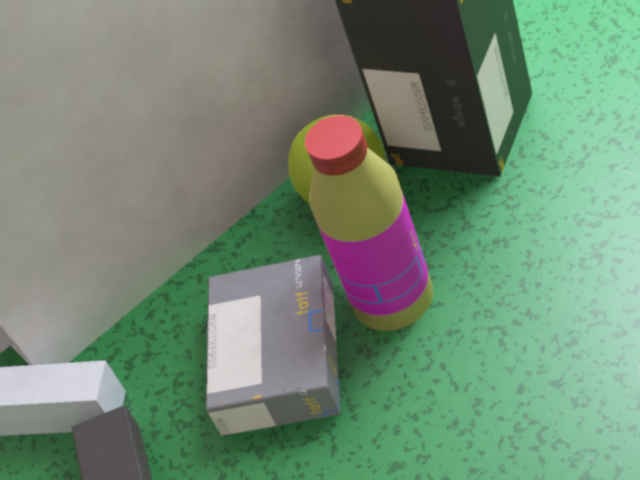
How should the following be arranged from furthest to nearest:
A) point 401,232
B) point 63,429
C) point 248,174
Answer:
1. point 248,174
2. point 63,429
3. point 401,232

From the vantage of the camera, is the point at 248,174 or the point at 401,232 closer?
the point at 401,232

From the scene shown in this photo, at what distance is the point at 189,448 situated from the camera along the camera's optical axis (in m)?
0.79

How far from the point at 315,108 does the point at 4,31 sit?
0.780ft

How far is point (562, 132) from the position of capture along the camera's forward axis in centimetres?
86.9

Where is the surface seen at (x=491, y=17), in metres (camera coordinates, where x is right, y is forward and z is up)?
(0.098, 0.805, 0.127)

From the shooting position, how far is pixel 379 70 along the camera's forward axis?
2.691 ft

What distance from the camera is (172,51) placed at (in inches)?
31.12

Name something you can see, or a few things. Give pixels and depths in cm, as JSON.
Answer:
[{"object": "bottle", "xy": [366, 227], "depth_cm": 73.9}]

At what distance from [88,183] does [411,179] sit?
0.20 metres

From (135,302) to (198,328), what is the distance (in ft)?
0.16

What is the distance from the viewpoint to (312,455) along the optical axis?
2.520ft

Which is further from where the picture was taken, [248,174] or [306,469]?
[248,174]

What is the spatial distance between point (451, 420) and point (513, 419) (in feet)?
0.11

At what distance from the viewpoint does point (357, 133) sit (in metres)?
0.72

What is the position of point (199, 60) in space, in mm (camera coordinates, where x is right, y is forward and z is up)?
(-69, 807, 103)

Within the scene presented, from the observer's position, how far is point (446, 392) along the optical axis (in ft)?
2.53

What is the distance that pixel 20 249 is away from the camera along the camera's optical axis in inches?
31.01
